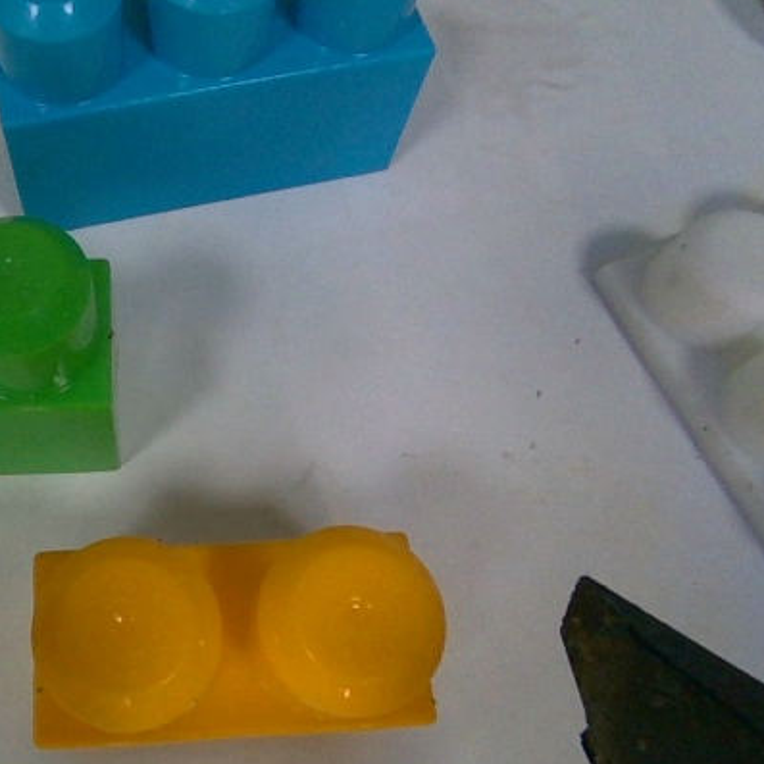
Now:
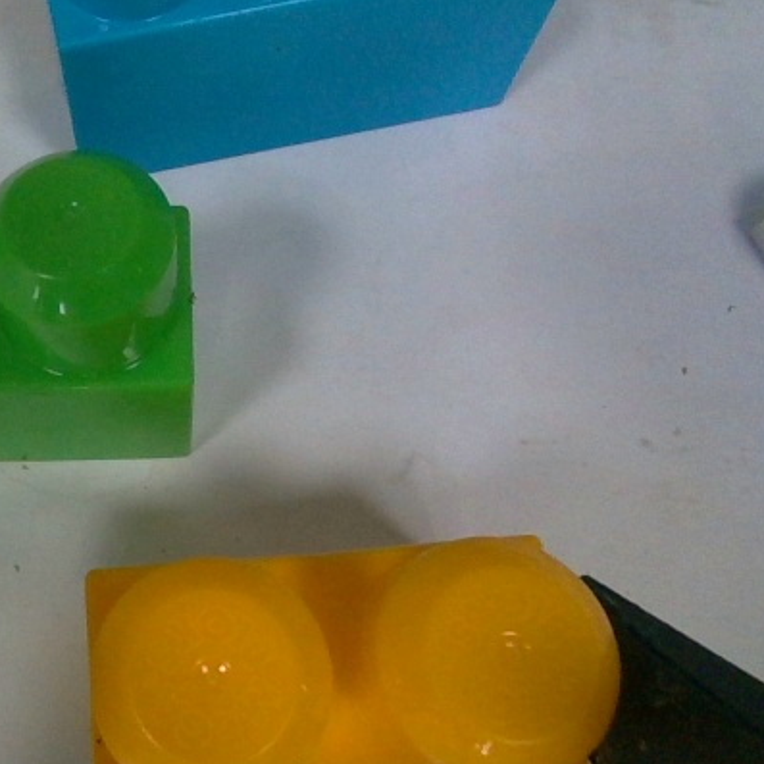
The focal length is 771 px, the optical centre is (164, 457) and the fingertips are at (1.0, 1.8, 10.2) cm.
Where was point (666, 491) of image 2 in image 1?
[522, 496]
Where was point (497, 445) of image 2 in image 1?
[382, 458]
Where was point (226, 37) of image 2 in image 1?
[145, 117]
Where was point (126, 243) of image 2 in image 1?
[52, 291]
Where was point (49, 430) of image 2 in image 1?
out of view
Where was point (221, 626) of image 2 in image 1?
[134, 587]
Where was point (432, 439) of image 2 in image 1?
[327, 453]
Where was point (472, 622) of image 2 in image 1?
[329, 588]
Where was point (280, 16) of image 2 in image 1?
[191, 100]
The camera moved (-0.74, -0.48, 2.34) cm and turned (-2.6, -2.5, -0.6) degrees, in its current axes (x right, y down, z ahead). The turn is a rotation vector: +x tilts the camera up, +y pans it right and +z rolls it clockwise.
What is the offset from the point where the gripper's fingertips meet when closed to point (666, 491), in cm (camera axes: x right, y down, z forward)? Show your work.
In image 1: (522, 496)
Lens distortion: small
With the camera's turn undone = (522, 496) rotated by (2.6, 2.5, 0.6) degrees = (563, 465)
Shift in x = 563 - 666 = -103 px
Pixels from centre = 563 - 164 = 399 px
Depth = (focal length * move right - pixels from centre * move ahead) / shift = (771 * (-0.74) - 399 * 2.34) / (-103) = (-570.54 - 933.66) / (-103) = -1504.2 / (-103) = 14.6 cm
Right of the camera = (x - centre x) * depth / focal length = (666 - 164) * 14.6 / 771 = 9.5 cm
Down from the camera = (y - centre y) * depth / focal length = (491 - 457) * 14.6 / 771 = 0.6 cm
Offset = (right, down, depth) - fingertips = (9.5, 0.6, 14.6) - (1.0, 1.8, 10.2) = (8.5, -1.2, 4.4) cm
Is that point where the fingertips would close? no
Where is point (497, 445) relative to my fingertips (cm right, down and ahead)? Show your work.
In image 1: (382, 458)
Lens distortion: small
With the camera's turn undone = (382, 458) rotated by (2.6, 2.5, 0.6) degrees = (419, 425)
Shift in x = 419 - 497 = -78 px
Pixels from centre = 419 - 164 = 255 px
Depth = (focal length * move right - pixels from centre * move ahead) / shift = (771 * (-0.74) - 255 * 2.34) / (-78) = (-570.54 - 596.7) / (-78) = -1167.24 / (-78) = 15.0 cm
Right of the camera = (x - centre x) * depth / focal length = (497 - 164) * 15.0 / 771 = 6.5 cm
Down from the camera = (y - centre y) * depth / focal length = (445 - 457) * 15.0 / 771 = -0.2 cm
Offset = (right, down, depth) - fingertips = (6.5, -0.2, 15.0) - (1.0, 1.8, 10.2) = (5.5, -2.0, 4.8) cm
Is that point where the fingertips would close? no
